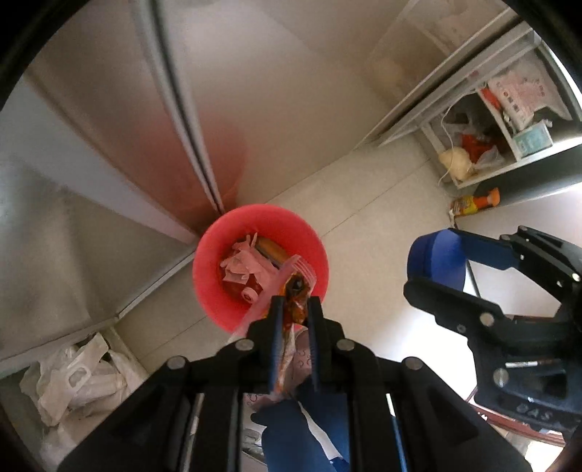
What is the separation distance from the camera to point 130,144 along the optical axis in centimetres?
8.6

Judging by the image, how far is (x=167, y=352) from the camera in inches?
17.84

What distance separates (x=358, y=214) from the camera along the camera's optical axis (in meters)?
0.607

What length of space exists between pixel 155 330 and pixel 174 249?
0.282 m

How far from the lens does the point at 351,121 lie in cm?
31.2

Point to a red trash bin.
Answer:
(218, 291)

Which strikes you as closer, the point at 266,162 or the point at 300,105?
the point at 300,105

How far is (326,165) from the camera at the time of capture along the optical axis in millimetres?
573

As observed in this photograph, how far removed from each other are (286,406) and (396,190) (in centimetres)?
71.0

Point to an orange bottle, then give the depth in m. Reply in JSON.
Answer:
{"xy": [477, 202], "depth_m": 0.610}

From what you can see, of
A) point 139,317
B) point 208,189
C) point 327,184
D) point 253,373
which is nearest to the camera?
point 253,373

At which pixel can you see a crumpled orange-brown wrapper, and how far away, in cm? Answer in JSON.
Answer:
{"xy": [295, 291], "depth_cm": 13.5}

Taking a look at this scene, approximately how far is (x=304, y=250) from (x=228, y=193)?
0.576ft

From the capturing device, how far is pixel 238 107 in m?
0.127

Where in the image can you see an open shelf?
[509, 127]

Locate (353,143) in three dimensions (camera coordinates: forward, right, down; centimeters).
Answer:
(49.7, 14.8, -25.6)

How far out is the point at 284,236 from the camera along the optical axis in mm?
430

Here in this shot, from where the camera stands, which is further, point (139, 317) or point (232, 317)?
point (139, 317)

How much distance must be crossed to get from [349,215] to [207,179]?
46.0cm

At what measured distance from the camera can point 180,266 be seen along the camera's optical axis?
1.423ft

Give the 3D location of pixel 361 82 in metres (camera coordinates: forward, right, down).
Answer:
(0.184, 0.074, -0.178)
